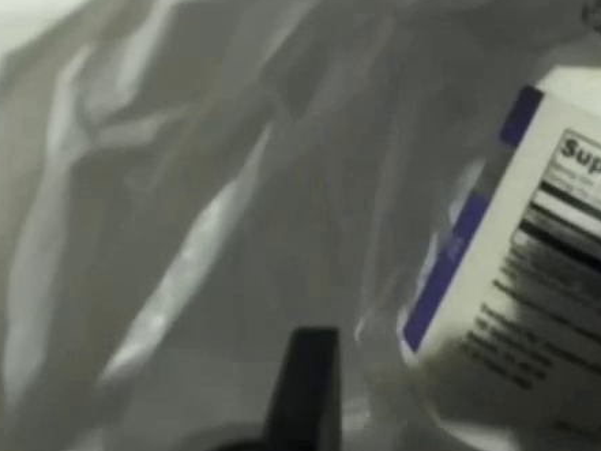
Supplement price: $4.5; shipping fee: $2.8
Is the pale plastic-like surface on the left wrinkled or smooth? It is wrinkled, with several visible creases.
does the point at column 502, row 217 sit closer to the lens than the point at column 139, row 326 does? no
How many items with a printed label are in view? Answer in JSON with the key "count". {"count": 1}
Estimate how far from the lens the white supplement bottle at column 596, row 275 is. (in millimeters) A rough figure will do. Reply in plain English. In camera coordinates, the white supplement bottle at column 596, row 275 has a depth of 146 millimetres.
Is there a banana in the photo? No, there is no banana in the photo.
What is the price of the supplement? The supplement's price is $4.5.
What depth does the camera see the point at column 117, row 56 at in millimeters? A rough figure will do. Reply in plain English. The range from the camera to the point at column 117, row 56 is 107 millimetres.
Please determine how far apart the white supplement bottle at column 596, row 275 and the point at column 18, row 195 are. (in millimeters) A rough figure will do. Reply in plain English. The white supplement bottle at column 596, row 275 and the point at column 18, row 195 are 83 millimetres apart.
